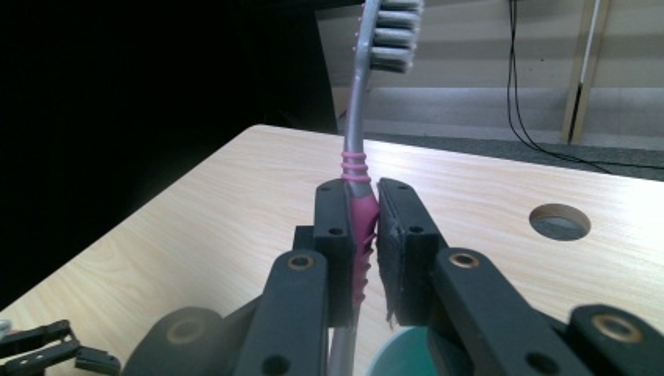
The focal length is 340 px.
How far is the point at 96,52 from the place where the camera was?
939mm

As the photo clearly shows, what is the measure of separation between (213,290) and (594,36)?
4.829 feet

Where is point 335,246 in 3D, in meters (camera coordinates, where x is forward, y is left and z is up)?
(0.075, -0.001, -0.013)

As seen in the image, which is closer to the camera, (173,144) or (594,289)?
(594,289)

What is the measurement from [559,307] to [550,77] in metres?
1.377

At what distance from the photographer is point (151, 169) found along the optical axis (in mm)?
1096

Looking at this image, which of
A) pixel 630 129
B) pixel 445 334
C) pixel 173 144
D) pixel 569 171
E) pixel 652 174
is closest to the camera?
pixel 445 334

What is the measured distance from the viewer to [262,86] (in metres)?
1.443

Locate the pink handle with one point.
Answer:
(360, 227)

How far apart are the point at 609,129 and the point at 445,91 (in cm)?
67.4

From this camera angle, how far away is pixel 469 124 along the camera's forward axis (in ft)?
5.450

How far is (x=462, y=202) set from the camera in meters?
0.384

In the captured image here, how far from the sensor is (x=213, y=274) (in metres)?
0.396

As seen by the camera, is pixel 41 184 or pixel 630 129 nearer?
pixel 41 184

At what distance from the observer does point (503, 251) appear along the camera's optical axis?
0.321m

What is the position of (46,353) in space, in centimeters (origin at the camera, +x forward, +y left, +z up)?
(29.3, 24.7, -14.4)

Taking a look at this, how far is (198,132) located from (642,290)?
122.2cm

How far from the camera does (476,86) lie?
1.514 meters
